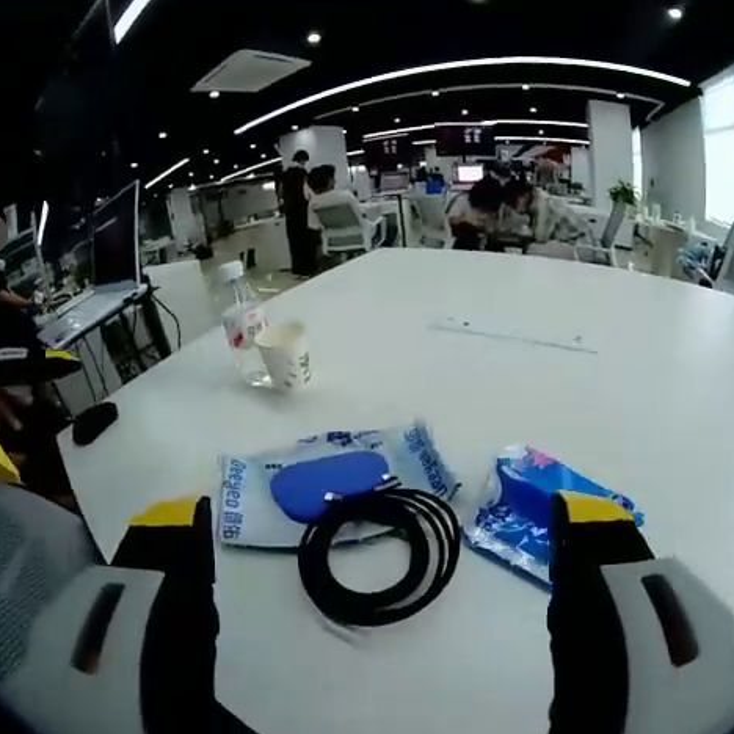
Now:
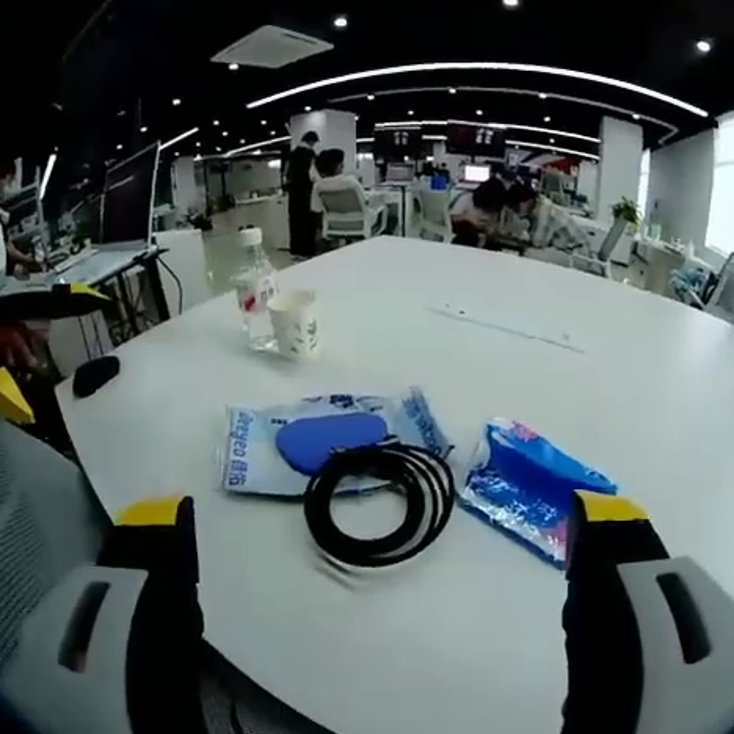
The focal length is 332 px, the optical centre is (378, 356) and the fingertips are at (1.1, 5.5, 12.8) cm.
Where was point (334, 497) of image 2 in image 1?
[332, 548]
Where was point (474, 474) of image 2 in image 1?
[484, 512]
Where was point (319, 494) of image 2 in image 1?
[314, 547]
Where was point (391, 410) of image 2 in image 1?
[392, 445]
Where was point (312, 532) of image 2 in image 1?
[308, 590]
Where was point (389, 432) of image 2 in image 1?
[390, 471]
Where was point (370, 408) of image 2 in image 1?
[370, 445]
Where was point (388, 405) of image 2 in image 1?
[388, 440]
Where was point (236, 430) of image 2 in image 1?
[228, 479]
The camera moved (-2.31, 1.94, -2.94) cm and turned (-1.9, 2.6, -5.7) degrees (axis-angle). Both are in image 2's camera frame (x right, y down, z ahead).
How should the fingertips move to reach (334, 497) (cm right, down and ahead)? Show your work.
In image 1: (332, 548)
Lens distortion: too large to triangulate
Depth by eye ~ 26.5 cm
Right of the camera ~ -3.7 cm
Down from the camera ~ 12.1 cm
Offset = (right, down, depth) - fingertips = (-3.7, 12.1, 26.5) - (1.1, 5.5, 12.8) = (-4.8, 6.6, 13.7) cm
Between the fingers? no
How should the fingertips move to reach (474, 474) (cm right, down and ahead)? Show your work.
In image 1: (484, 512)
Lens distortion: too large to triangulate
Depth by eye ~ 26.7 cm
Right of the camera ~ 8.4 cm
Down from the camera ~ 10.2 cm
Offset = (right, down, depth) - fingertips = (8.4, 10.2, 26.7) - (1.1, 5.5, 12.8) = (7.3, 4.7, 13.9) cm
Between the fingers? no
